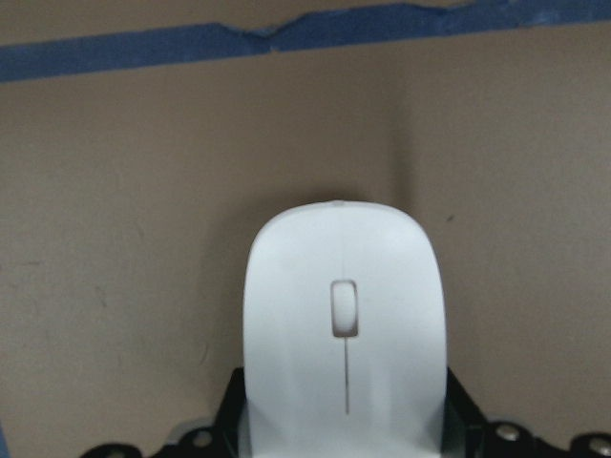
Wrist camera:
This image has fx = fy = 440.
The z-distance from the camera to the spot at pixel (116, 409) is 0.161 meters.
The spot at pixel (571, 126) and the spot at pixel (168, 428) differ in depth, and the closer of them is the spot at pixel (571, 126).
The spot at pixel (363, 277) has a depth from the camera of 0.128 meters.
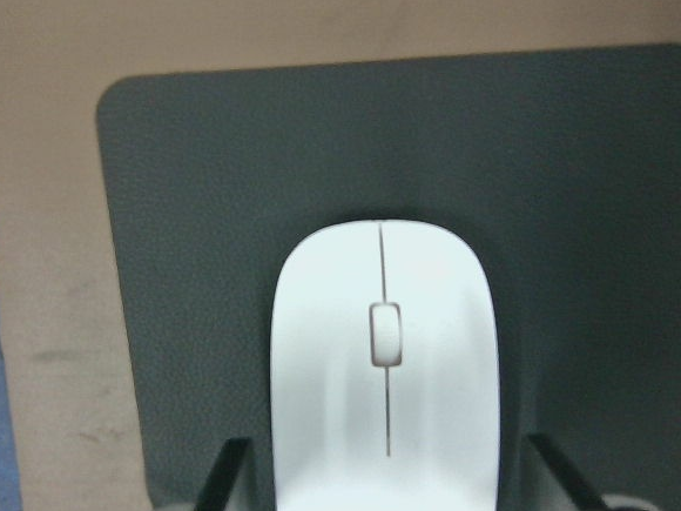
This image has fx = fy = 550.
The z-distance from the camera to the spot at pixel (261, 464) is 0.162 meters.
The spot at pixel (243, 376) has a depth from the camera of 0.158 meters.
